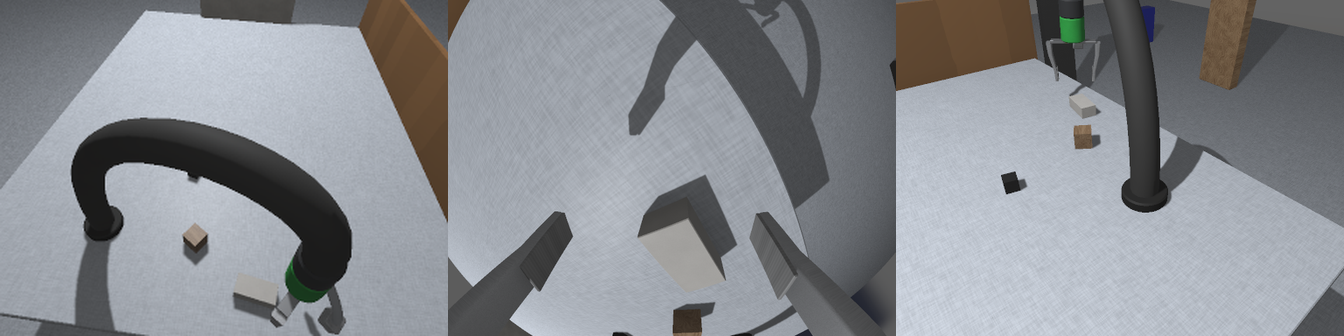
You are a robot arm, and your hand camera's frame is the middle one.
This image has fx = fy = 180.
Q: Compute the x-y correction (end-effector frame, no approach) needed to point the gripper at the block near <682, 246>. (Unit: cm)
A: Slide 1 cm right and 4 cm down.
Q: Compute the distance along the gripper's forward axis from the finger tips to the block near <682, 246>. (Unit: cm)
A: About 3 cm along the axis.
